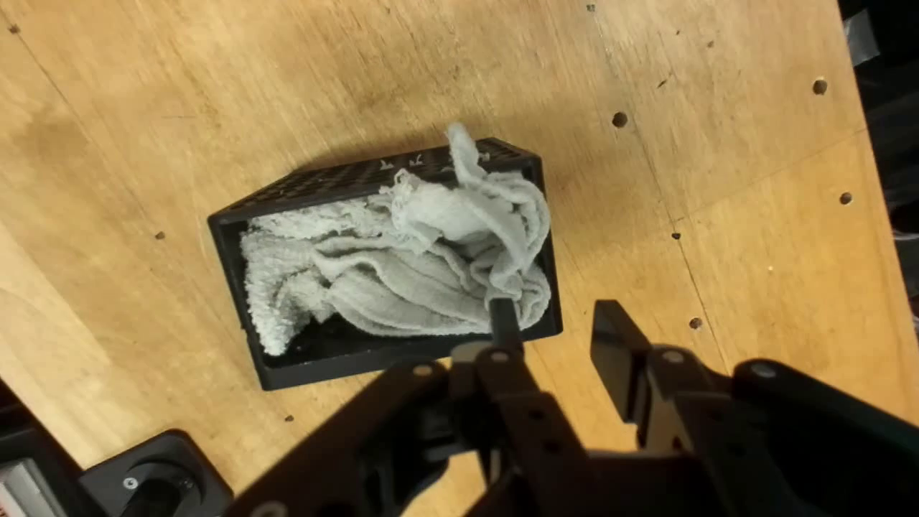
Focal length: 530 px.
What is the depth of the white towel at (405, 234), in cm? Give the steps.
Physical size ≈ 12.5 cm
Edge pixels: (243, 252), (548, 219)
Apparent size = √((548 − 243)² + (252 − 219)²) = 307 px
Distance = focal length × physical size ÷ apparent size = 530 × 12.5 ÷ 307 = 21.6 cm
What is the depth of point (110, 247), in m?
0.338
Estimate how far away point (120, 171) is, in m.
0.325
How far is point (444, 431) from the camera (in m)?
0.117
